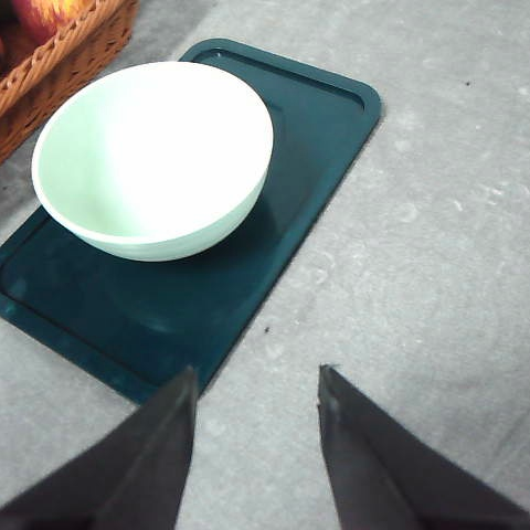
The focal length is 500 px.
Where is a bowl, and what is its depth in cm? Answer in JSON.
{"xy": [155, 158], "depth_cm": 32.9}
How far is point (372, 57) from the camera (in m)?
0.389
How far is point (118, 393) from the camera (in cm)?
26.9
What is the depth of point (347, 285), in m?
0.294
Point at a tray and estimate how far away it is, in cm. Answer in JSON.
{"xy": [313, 123], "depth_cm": 35.5}
